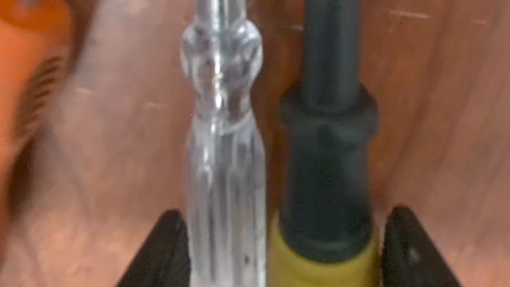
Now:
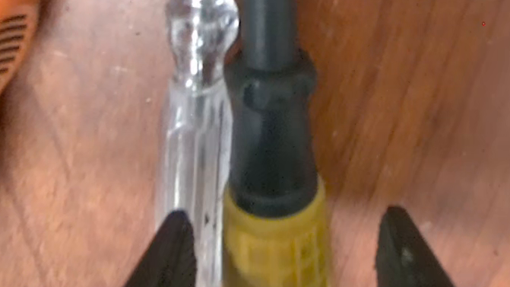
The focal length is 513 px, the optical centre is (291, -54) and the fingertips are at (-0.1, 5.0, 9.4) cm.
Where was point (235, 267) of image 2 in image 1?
out of view
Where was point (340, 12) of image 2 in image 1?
[395, 42]
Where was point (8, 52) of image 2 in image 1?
[39, 98]
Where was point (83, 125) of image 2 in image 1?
[109, 166]
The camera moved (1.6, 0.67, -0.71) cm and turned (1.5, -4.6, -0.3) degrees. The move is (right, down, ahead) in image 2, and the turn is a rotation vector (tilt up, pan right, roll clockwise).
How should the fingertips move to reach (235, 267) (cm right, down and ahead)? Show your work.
In image 1: out of view, so can't triangulate
Depth ≈ 8.9 cm
Right of the camera ≈ -1.0 cm
Down from the camera ≈ 5.2 cm
From the fingertips = (right, down, depth) - fingertips = (-1.0, 5.2, 8.9) - (-0.1, 5.0, 9.4) = (-0.9, 0.2, -0.5) cm
Would closing now pinch that exact spot? yes
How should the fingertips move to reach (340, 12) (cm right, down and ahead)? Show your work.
In image 1: (395, 42)
Lens distortion: small
With the camera's turn undone = (395, 42) rotated by (-1.5, 4.6, 0.3) degrees = (439, 59)
Parallax in x = 439 - 340 = 99 px
Pixels from centre = 439 - 291 = 148 px
Depth = (focal length · move right - pixels from centre · move ahead) / parallax = (513 · 1.6 - 148 · (-0.71)) / 99 = (820.8 - (-105.08)) / 99 = 925.88 / 99 = 9.4 cm
Right of the camera = (x - centre x) · depth / focal length = (340 - 291) · 9.4 / 513 = 0.9 cm
Down from the camera = (y - centre y) · depth / focal length = (12 - (-54)) · 9.4 / 513 = 1.2 cm
From the fingertips = (right, down, depth) - fingertips = (0.9, 1.2, 9.4) - (-0.1, 5.0, 9.4) = (1.0, -3.8, 0.0) cm
Would closing now pinch that exact spot? no
